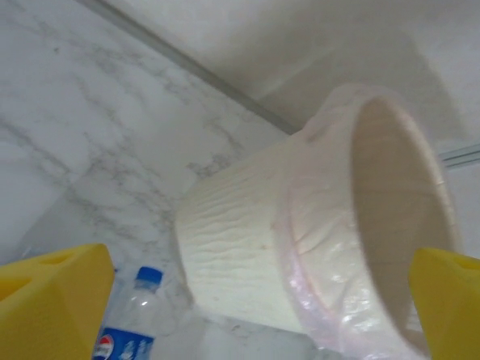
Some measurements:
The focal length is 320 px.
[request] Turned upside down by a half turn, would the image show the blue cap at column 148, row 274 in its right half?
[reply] yes
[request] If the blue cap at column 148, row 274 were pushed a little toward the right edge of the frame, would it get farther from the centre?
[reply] no
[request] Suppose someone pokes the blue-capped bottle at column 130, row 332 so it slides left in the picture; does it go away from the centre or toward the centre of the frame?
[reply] away from the centre
